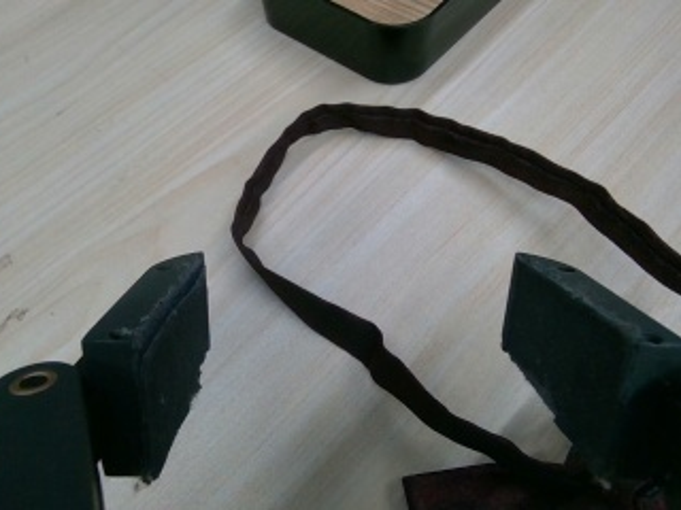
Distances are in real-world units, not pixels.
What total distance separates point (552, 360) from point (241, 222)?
0.123m

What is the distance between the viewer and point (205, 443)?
0.473 ft

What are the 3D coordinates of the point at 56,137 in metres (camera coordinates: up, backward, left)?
(0.055, -0.208, 0.132)

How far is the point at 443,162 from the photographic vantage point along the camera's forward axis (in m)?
0.189

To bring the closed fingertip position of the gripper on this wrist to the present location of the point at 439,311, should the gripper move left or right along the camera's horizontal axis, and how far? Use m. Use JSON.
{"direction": "right", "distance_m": 0.030}

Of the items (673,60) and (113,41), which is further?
(113,41)

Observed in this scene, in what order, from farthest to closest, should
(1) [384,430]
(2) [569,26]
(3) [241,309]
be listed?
(2) [569,26] > (3) [241,309] > (1) [384,430]

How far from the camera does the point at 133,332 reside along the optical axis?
0.066m

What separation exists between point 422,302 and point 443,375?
25 mm

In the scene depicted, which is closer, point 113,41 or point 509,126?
point 509,126

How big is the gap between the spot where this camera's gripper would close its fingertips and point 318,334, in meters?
0.050

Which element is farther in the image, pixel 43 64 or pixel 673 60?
pixel 43 64

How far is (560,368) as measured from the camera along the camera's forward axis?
88 millimetres

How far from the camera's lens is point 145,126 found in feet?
0.681

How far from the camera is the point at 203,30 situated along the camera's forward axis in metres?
0.236

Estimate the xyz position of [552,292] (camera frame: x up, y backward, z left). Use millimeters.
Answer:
(-7, -90, -40)

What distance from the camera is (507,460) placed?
0.135 metres

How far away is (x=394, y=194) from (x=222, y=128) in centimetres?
8.4

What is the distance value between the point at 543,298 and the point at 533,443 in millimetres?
70

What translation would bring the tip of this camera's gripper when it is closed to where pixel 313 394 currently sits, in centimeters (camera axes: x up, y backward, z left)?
(-3.8, -3.6, 1.3)

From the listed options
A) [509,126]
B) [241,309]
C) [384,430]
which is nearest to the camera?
[384,430]

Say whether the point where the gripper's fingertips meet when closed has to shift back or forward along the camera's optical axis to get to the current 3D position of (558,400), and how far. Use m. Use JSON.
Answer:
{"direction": "back", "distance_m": 0.025}

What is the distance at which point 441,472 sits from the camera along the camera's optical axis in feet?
0.441

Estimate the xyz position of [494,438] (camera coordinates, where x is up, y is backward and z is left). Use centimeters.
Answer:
(-5.4, -13.7, -4.5)

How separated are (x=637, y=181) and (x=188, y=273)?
0.173 meters

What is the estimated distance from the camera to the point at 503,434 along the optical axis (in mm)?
142

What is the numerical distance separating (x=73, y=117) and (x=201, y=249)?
103mm
